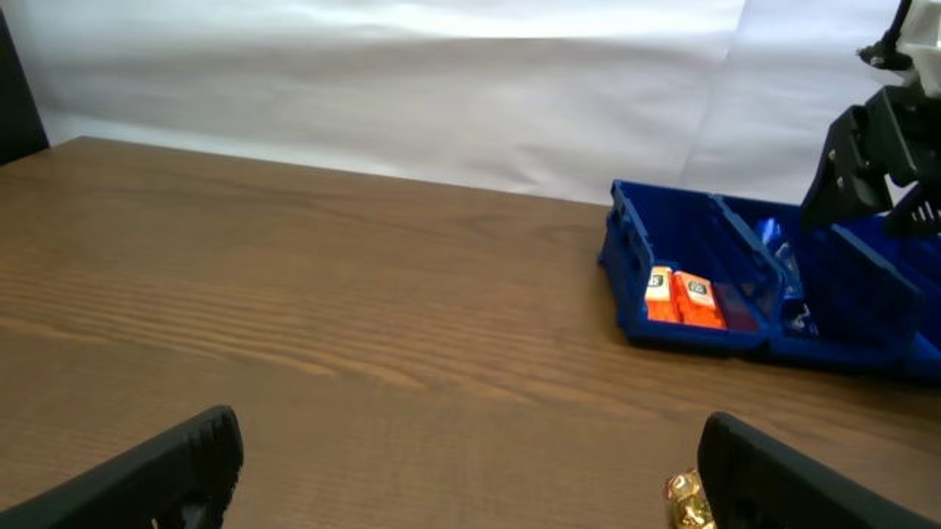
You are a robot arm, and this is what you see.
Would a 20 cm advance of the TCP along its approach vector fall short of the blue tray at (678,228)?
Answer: Yes.
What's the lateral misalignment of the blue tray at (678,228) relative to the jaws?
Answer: Right: 19.6 cm.
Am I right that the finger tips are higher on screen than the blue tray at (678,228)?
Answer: No.
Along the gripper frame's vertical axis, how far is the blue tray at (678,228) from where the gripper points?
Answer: Down: 10.7 cm.
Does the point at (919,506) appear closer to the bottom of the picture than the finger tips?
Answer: Yes.
